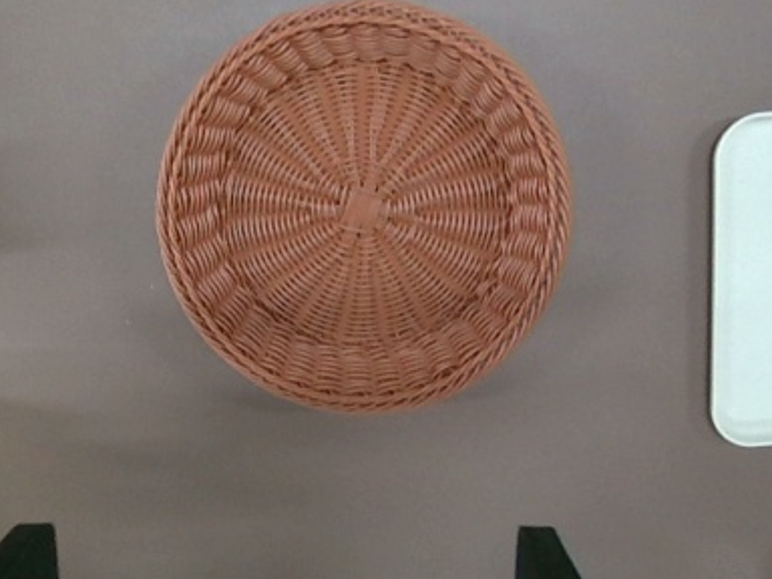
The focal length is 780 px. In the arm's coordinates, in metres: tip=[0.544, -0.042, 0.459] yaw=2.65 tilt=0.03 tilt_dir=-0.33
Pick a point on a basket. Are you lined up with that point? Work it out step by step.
Basket: pixel (366, 177)
Spot straight below the gripper: (350, 257)
Error right in the image ≈ 0.014 m
Error up in the image ≈ 0.061 m
Image right, in the arm's axes = (cos(yaw), sin(yaw)) = (cos(2.65), sin(2.65)) = (-0.882, 0.472)
Image up, in the arm's axes = (-sin(yaw), cos(yaw)) = (-0.472, -0.882)
Move = error right × image right + error up × image up = 0.014 × (-0.882, 0.472) + 0.061 × (-0.472, -0.882) = (-0.041, -0.047) m
Target = tip + move = (0.544, -0.042) + (-0.041, -0.047) = (0.503, -0.089) m
Distance to move = √((-0.041)² + (-0.047)²) = 0.062 m
Lined up (within 0.02 m)? 0.062 ≥ 0.02, so no
